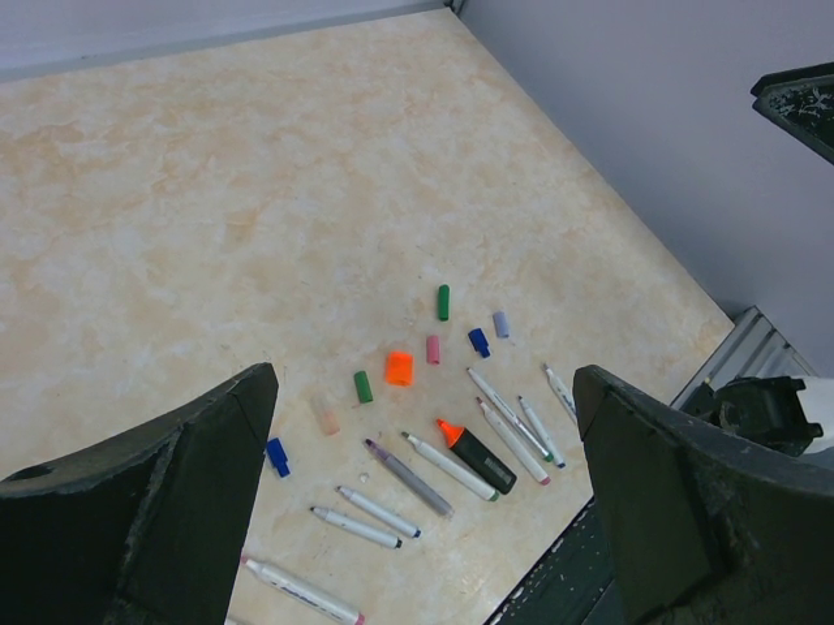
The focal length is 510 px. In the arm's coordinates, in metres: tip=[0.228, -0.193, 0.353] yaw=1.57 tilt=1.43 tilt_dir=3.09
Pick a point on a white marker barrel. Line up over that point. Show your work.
White marker barrel: pixel (329, 514)
Spot straight below the gripper: (301, 536)
Error right in the picture ≈ 0.021 m
Error up in the picture ≈ 0.018 m
Picture right, in the arm's axes = (cos(yaw), sin(yaw)) = (cos(1.57), sin(1.57)) = (0.001, 1.000)
Picture up, in the arm's axes = (-sin(yaw), cos(yaw)) = (-1.000, 0.001)
Move = error right × picture right + error up × picture up = 0.021 × (0.001, 1.000) + 0.018 × (-1.000, 0.001) = (-0.018, 0.021) m
Goal = tip + move = (0.228, -0.193) + (-0.018, 0.021) = (0.210, -0.172) m
Distance to move = √((-0.018)² + 0.021²) = 0.028 m
Already lined up (within 0.02 m)? 0.028 ≥ 0.02, so no
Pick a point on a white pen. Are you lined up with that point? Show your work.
White pen: pixel (392, 520)
Spot straight below the gripper: (301, 536)
Error right in the picture ≈ 0.078 m
Error up in the picture ≈ 0.017 m
Picture right, in the arm's axes = (cos(yaw), sin(yaw)) = (cos(1.57), sin(1.57)) = (0.001, 1.000)
Picture up, in the arm's axes = (-sin(yaw), cos(yaw)) = (-1.000, 0.001)
Move = error right × picture right + error up × picture up = 0.078 × (0.001, 1.000) + 0.017 × (-1.000, 0.001) = (-0.017, 0.078) m
Goal = tip + move = (0.228, -0.193) + (-0.017, 0.078) = (0.211, -0.115) m
Distance to move = √((-0.017)² + 0.078²) = 0.080 m
Lined up (within 0.02 m)? 0.080 ≥ 0.02, so no
